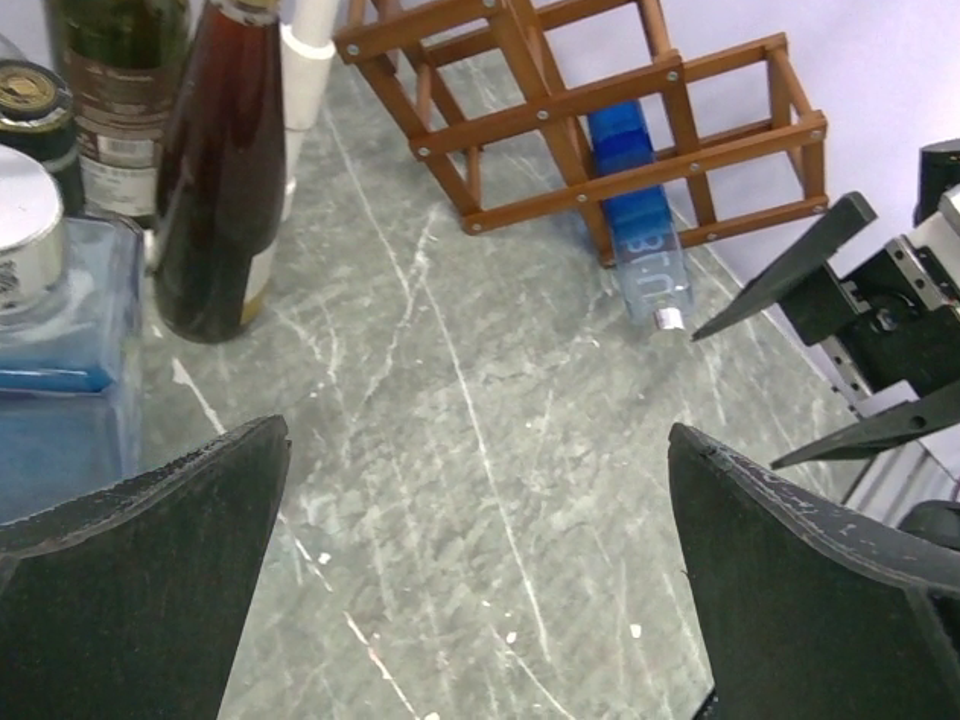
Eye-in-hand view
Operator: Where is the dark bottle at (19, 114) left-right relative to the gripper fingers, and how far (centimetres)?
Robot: It's 13.8 cm to the left.
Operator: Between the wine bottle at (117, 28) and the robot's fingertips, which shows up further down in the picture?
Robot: In the picture, the robot's fingertips appear further down.
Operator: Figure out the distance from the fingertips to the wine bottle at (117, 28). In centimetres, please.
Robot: 35.0 cm in a straight line.
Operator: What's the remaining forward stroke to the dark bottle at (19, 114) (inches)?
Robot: Approximately 3.7 in.
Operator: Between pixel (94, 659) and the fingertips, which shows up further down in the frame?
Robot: In the frame, pixel (94, 659) appears further down.
